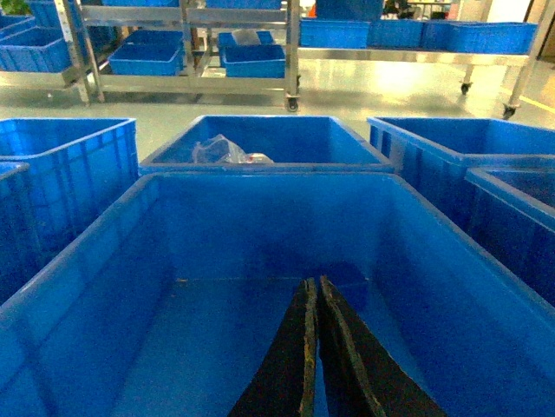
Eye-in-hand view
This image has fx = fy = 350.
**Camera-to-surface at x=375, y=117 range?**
Roughly 89.6 cm.

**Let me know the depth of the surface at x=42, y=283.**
I'd say 22.0 cm.

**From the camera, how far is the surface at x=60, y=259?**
Somewhere near 24.7 cm.

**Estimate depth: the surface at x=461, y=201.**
About 48.6 cm.

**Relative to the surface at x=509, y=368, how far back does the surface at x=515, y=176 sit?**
Estimated 24.7 cm.

